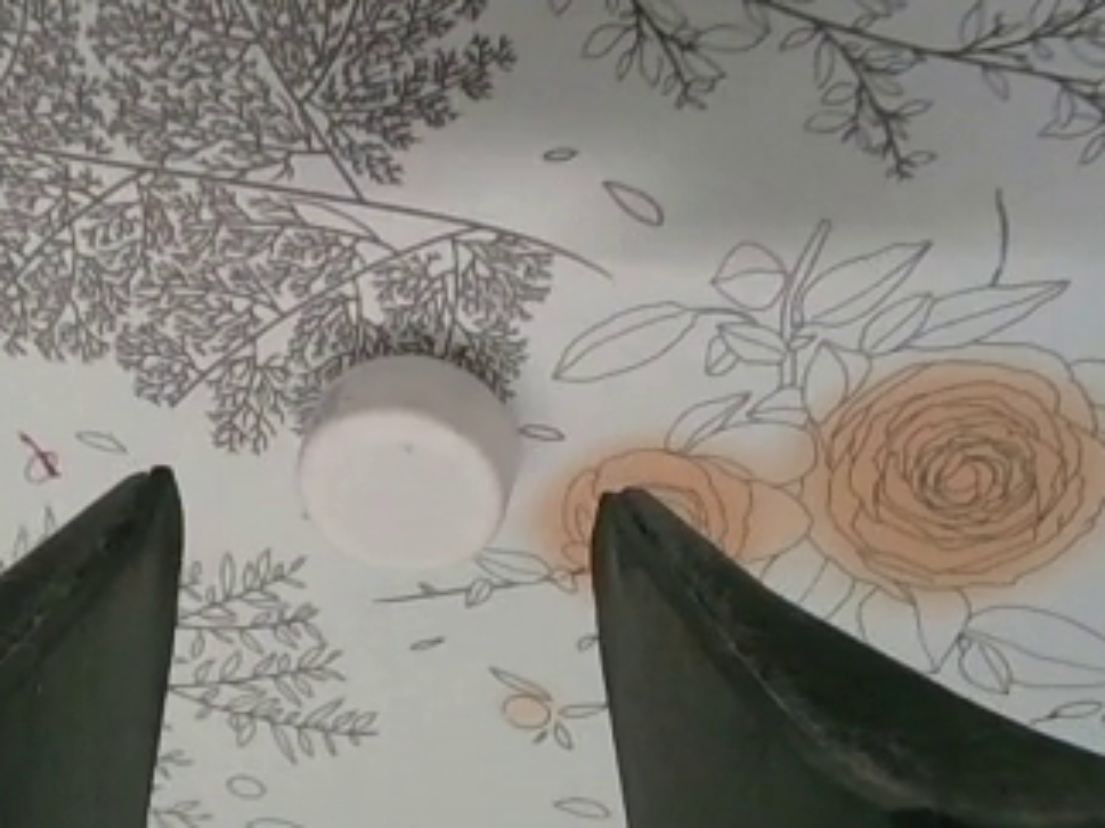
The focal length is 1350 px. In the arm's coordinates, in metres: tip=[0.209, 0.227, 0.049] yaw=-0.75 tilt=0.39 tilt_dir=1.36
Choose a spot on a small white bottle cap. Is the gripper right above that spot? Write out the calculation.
Small white bottle cap: pixel (401, 463)
Where the gripper would land: (448, 330)
Error right in the image ~ -0.006 m
Error up in the image ~ -0.016 m
Image right, in the arm's axes = (cos(yaw), sin(yaw)) = (cos(-0.75), sin(-0.75)) = (0.732, -0.682)
Image up, in the arm's axes = (-sin(yaw), cos(yaw)) = (0.682, 0.732)
Move = error right * image right + error up * image up = -0.006 * (0.732, -0.682) + (-0.016) * (0.682, 0.732) = (-0.015, -0.008) m
Goal = tip + move = (0.209, 0.227) + (-0.015, -0.008) = (0.194, 0.219) m
Length of the move = sqrt((-0.015)**2 + (-0.008)**2) = 0.017 m
Lined up (within 0.02 m)? 0.017 < 0.02, so yes
